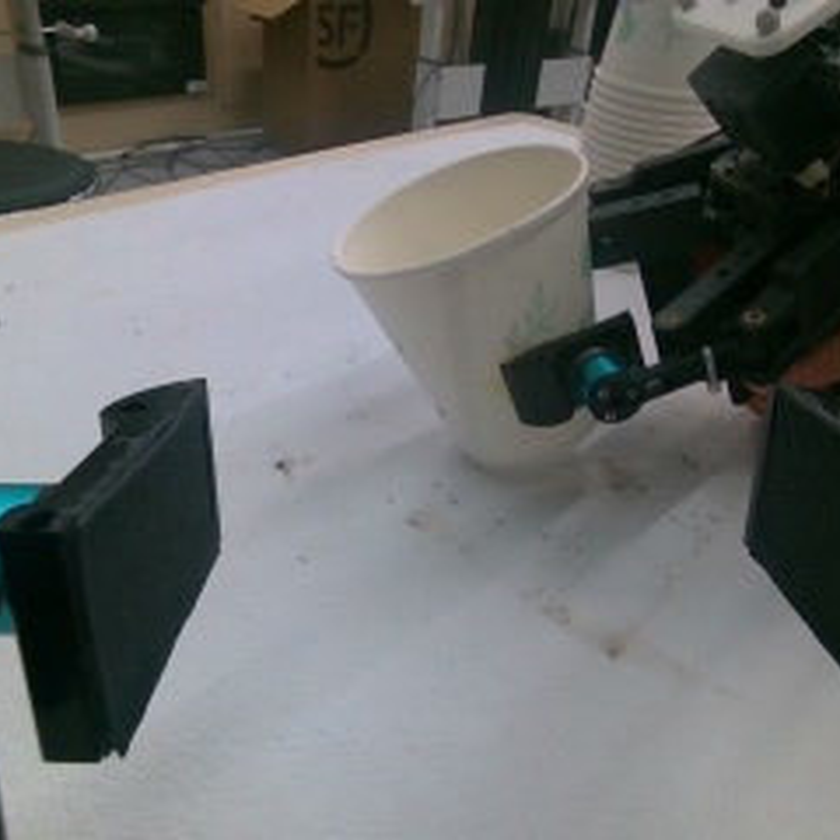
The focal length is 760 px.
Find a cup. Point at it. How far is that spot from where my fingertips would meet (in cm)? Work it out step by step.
Where the fingertips would meet: at (481, 469), depth: about 11.4 cm
Cup: at (488, 299), depth: about 21.2 cm
Forward = object depth - fingertip depth = 21.2 - 11.4 = 9.8 cm
Right of the fingertips: about 1.0 cm
Down from the fingertips: about -4.1 cm
Total distance = sqrt(forward^2 + right^2 + down^2) = sqrt(9.8^2 + 1.0^2 + (-4.1)^2) = 10.7 cm
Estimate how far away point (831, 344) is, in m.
0.220
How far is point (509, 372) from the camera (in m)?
0.221
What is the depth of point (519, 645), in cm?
20.2
